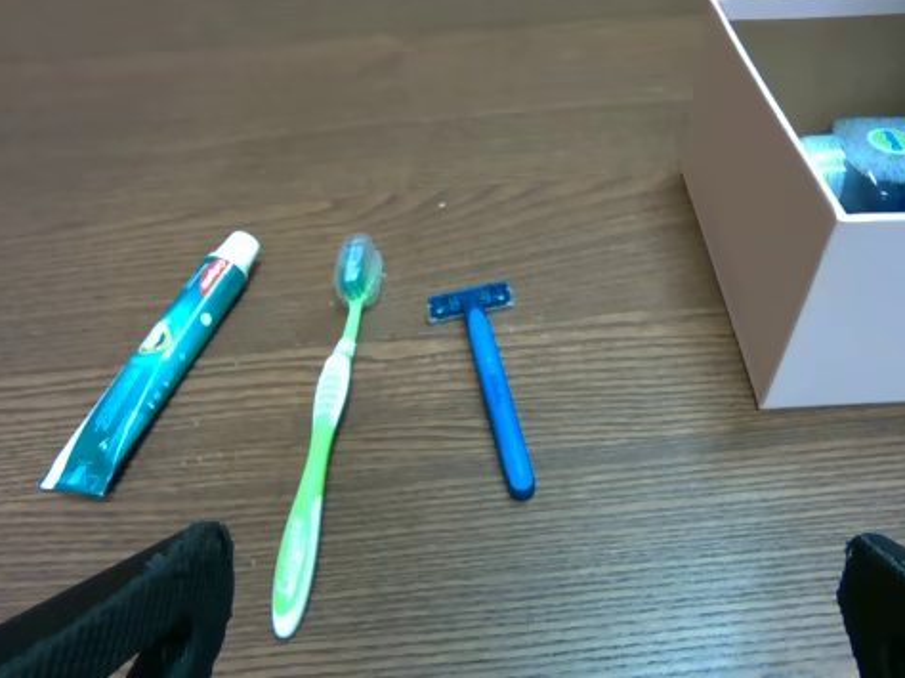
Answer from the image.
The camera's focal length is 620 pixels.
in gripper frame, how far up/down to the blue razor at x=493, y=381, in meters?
0.061 meters down.
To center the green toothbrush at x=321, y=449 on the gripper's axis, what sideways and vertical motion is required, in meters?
0.090 meters to the left; 0.078 meters down.
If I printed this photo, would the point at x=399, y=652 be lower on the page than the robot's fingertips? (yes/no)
Yes.
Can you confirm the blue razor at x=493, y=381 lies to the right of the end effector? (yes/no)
No.
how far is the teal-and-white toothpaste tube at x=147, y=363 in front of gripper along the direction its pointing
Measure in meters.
0.168 meters.
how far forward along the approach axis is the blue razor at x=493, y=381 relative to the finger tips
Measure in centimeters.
15.9 centimeters.
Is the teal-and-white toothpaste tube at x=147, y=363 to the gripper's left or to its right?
Left.
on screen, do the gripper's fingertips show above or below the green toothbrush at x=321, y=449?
Below.
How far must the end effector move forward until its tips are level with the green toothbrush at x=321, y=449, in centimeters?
13.4 centimeters.
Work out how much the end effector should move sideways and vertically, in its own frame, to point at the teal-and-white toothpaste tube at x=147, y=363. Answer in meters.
0.176 meters to the left; 0.058 meters down.
